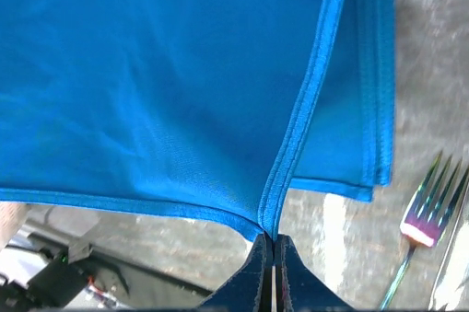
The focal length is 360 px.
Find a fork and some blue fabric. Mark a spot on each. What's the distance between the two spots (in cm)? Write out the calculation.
Fork: at (426, 217), depth ≈ 22.3 cm
Blue fabric: at (151, 91), depth ≈ 20.9 cm
Offset across the image ≈ 18.2 cm
Depth offset = 22.3 − 20.9 = 1.4 cm
Total distance = √(offset across the image² + depth offset²) = √(18.2² + 1.4²) = 18.3 cm
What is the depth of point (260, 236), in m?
0.141
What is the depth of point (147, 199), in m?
0.218
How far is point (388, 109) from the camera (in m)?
0.190
